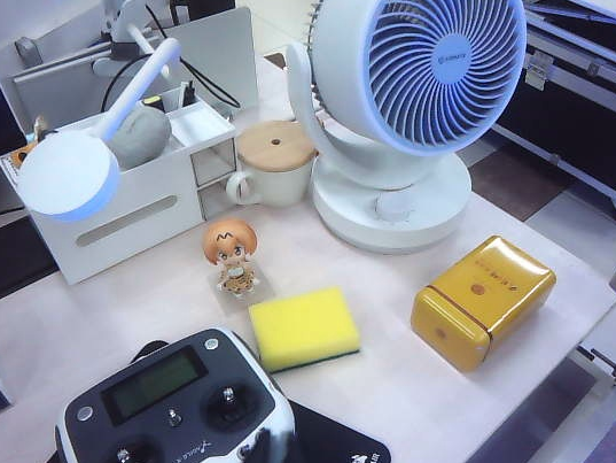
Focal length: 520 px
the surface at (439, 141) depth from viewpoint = 53.2 centimetres
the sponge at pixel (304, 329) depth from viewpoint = 53.0 centimetres
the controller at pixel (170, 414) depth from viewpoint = 44.3 centimetres
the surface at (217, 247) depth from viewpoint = 53.9 centimetres
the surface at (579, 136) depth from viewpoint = 173.1 centimetres
